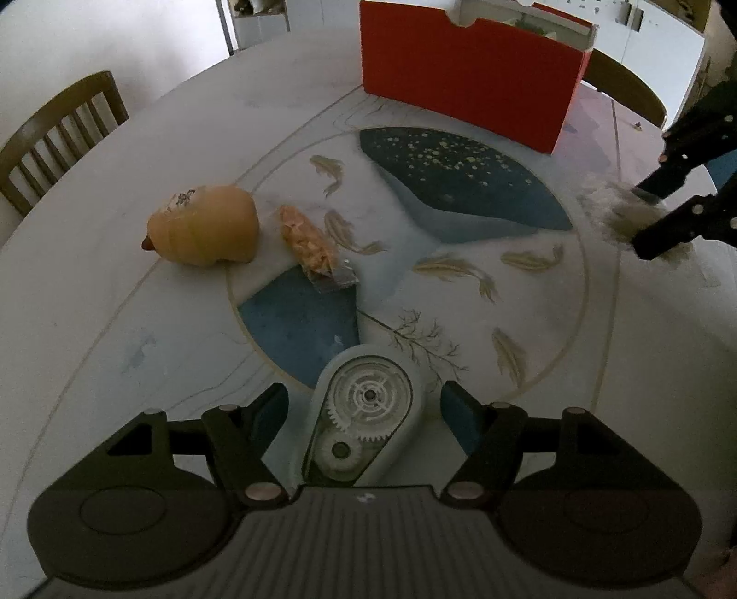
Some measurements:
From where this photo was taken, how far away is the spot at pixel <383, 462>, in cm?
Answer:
14.2
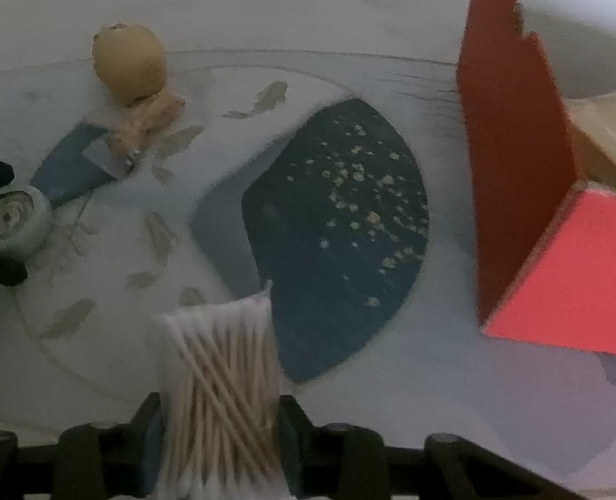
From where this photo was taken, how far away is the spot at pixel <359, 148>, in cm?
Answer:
29.3
